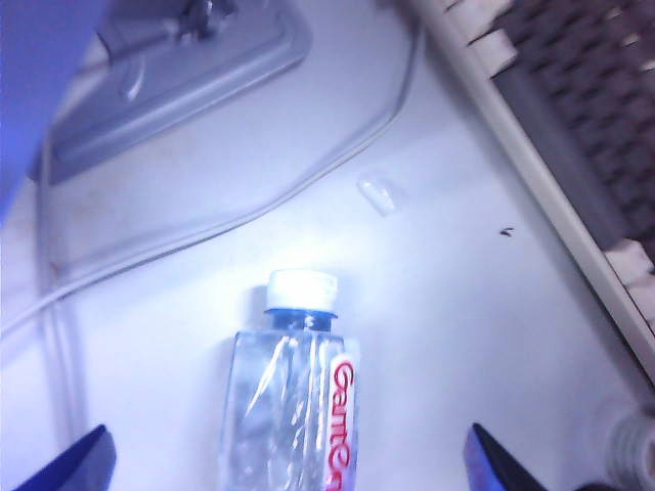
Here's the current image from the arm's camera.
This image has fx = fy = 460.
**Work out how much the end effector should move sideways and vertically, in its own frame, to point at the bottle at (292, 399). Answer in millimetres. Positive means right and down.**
[-8, 61]

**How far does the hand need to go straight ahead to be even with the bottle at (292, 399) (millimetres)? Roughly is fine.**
58

